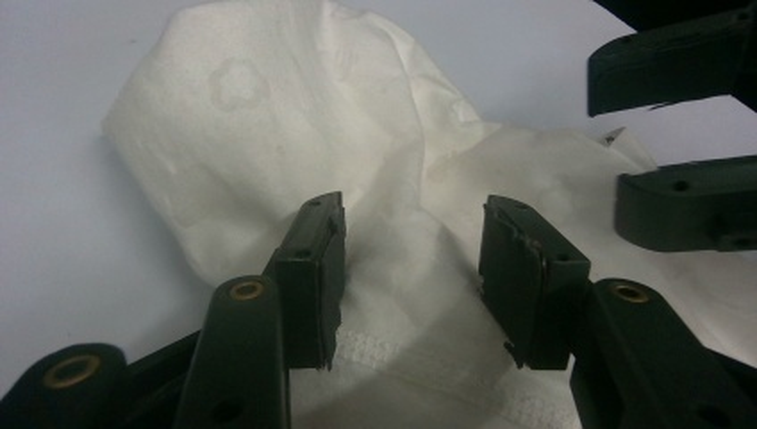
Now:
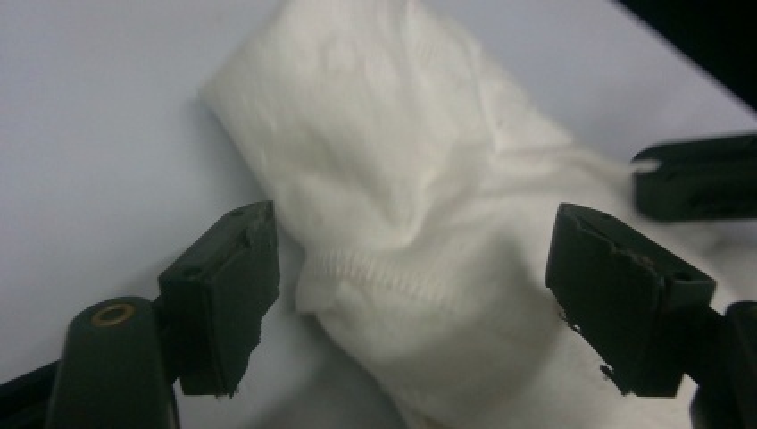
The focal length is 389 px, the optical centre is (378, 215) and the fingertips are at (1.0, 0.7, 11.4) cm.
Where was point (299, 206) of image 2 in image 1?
[208, 251]
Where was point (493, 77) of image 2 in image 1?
[425, 74]
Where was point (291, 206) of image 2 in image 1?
[201, 252]
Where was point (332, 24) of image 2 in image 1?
[224, 46]
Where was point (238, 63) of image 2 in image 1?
[127, 102]
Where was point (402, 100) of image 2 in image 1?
[316, 120]
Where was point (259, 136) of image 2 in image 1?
[160, 181]
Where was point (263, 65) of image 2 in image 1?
[151, 102]
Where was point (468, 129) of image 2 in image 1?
[401, 136]
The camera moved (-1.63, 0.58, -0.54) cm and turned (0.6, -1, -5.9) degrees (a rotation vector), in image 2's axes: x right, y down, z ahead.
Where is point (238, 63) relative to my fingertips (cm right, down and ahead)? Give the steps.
In image 1: (127, 102)
Lens distortion: small
Without the rotation = (127, 102) rotated by (-0.6, 1, 5.9) degrees = (150, 83)
Disparity in x = 150 - 238 = -88 px
Pixels from centre = 150 - 378 = -228 px
Depth = (focal length · move right - pixels from centre · move ahead) / disparity = (389 · (-1.63) - (-228) · (-0.54)) / (-88) = (-634.07 - 123.12) / (-88) = -757.19 / (-88) = 8.6 cm
Right of the camera = (x - centre x) · depth / focal length = (238 - 378) · 8.6 / 389 = -3.1 cm
Down from the camera = (y - centre y) · depth / focal length = (63 - 215) · 8.6 / 389 = -3.4 cm
From the fingertips = (right, down, depth) - fingertips = (-3.1, -3.4, 8.6) - (1.0, 0.7, 11.4) = (-4.1, -4.1, -2.8) cm
Between the fingers? no
